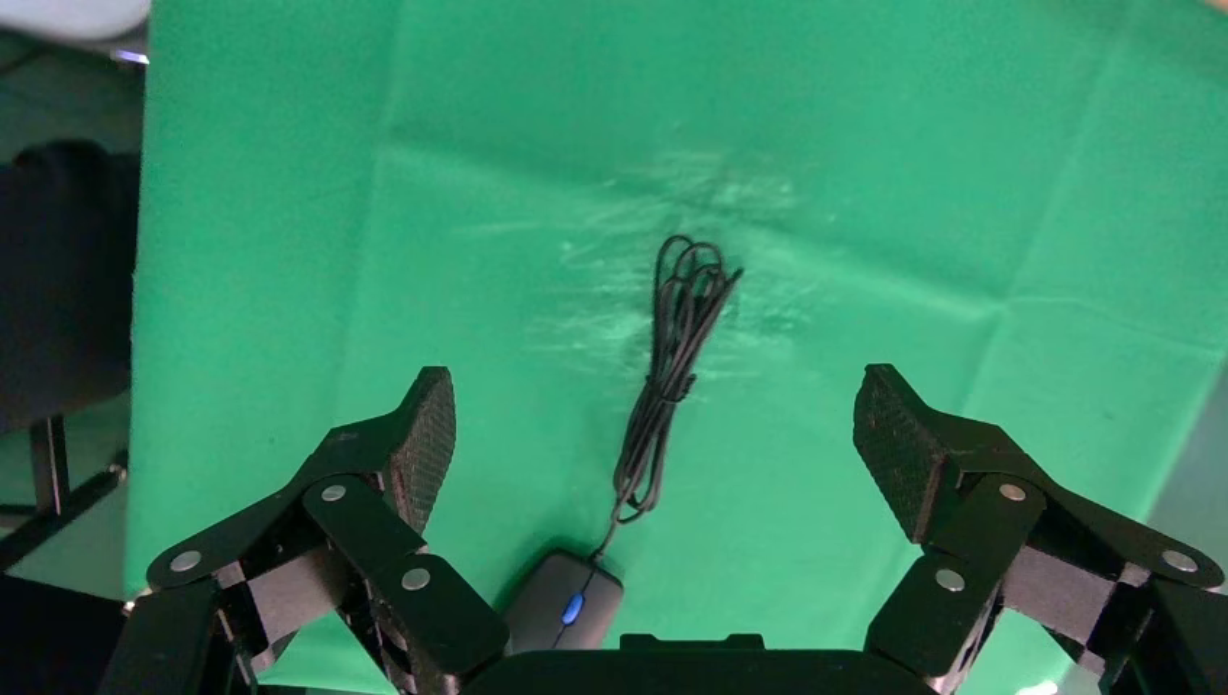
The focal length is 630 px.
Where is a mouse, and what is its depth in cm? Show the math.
Position in the image: (561, 611)
Edges: (517, 591), (606, 633)
Size in the image = sqrt((606 - 517)^2 + (633 - 591)^2) = 98 px
Real size ≈ 5.4 cm
Distance from the camera = focal length * real size / size in the image = 630 * 5.4 / 98 = 34.7 cm
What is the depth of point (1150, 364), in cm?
35.4
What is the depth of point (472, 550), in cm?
33.5
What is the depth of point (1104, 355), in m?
0.349
